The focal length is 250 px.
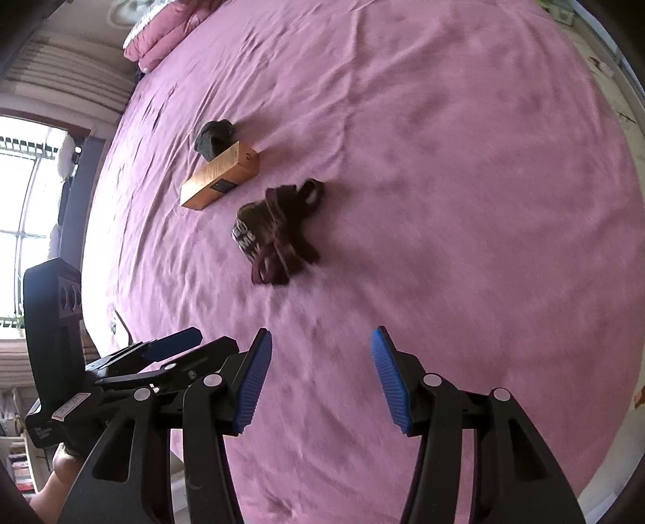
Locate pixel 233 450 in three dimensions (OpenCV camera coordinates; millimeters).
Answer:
(-124, 254, 267)

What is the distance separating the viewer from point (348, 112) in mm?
219

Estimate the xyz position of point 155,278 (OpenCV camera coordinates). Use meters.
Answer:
(-0.301, 0.013, 0.377)

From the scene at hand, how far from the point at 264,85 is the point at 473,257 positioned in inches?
14.07

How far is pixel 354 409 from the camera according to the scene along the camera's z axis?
0.642ft

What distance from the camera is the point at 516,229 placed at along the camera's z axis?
0.147 m

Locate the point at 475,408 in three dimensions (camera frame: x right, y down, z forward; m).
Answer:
(0.052, 0.047, 0.063)

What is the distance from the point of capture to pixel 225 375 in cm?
8.3

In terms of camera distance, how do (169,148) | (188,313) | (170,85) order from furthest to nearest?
(170,85), (169,148), (188,313)

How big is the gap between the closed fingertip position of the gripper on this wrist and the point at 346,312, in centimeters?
8.2

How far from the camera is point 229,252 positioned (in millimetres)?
285

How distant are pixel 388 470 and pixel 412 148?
0.980 feet

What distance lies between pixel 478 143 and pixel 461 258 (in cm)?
10.6

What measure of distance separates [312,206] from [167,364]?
0.180 m

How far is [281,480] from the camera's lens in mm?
226

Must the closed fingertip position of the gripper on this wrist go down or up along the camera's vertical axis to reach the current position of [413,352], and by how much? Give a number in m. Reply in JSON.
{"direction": "down", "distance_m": 0.028}

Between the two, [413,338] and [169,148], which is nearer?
[413,338]

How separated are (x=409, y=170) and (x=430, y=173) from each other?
1.8 cm

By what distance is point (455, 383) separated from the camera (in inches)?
6.32

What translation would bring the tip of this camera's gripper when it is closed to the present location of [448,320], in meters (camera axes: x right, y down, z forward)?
(0.096, 0.001, 0.041)

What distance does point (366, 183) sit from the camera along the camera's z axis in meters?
0.208

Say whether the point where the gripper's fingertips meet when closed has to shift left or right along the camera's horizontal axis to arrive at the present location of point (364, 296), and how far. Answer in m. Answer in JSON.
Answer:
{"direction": "right", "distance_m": 0.035}

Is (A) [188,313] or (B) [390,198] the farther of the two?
(A) [188,313]

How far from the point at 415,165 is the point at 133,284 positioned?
569 mm

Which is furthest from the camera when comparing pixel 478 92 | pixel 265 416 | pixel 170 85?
pixel 170 85

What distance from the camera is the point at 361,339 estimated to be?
7.89 inches
